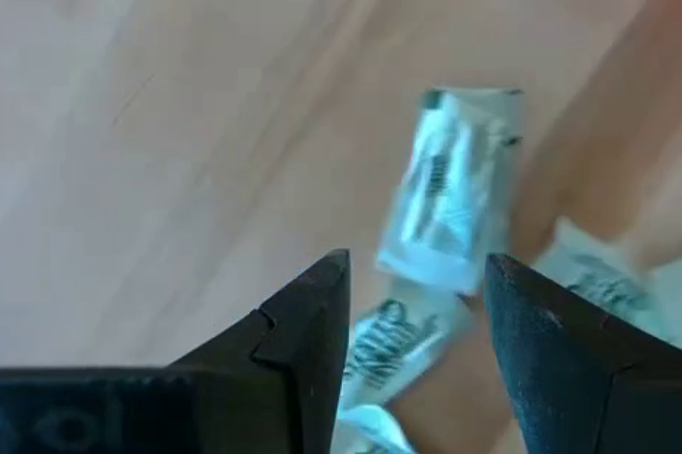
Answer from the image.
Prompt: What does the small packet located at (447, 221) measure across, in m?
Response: 0.036 meters

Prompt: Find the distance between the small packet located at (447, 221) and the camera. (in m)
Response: 0.153 meters

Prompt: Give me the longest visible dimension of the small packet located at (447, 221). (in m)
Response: 0.068 meters

